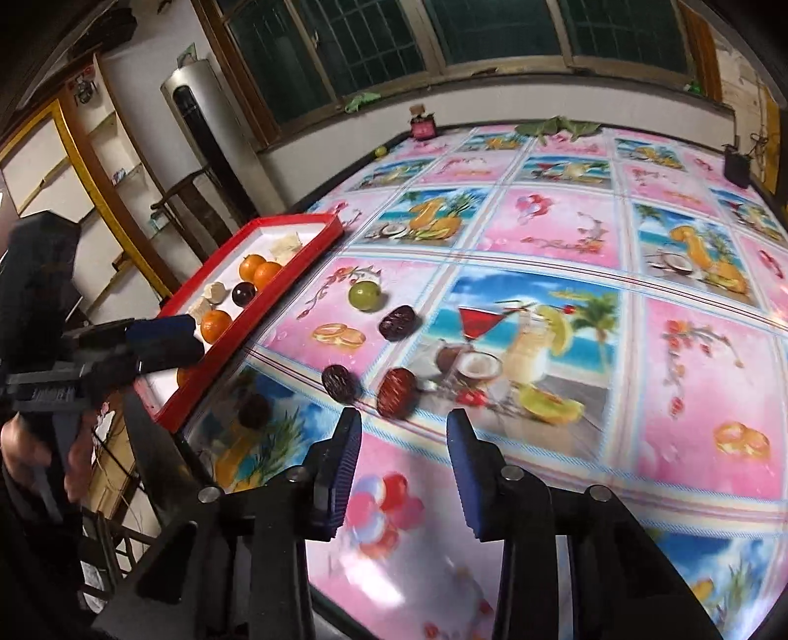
(1) If both were identical tools, which would look larger to this wrist camera, the dark date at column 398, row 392 or the orange at column 264, row 274? Return JSON.
Solution: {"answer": "the dark date"}
(2) Wiping the photo from its right edge toward its left edge, which gets reached sooner, the orange at column 264, row 274 or the dark date? Return JSON.
Solution: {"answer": "the dark date"}
(3) If a detector's box slid from the dark date onto the orange at column 264, row 274 by mistake, did it slide right or left? Return JSON.
Solution: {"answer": "left"}
(4) Which of the dark date or the orange at column 264, row 274 sits with a smaller gap to the image's upper border? Return JSON.
Solution: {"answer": "the orange"}
(5) If I tell someone to run a cable straight from the camera to one object, which needs more cable, the dark date or the orange at column 264, row 274? Return JSON.
Solution: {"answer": "the orange"}
(6) Looking from the bottom of the picture upward, is the dark date seen later than the orange at column 264, row 274? Return JSON.
Solution: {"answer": "no"}
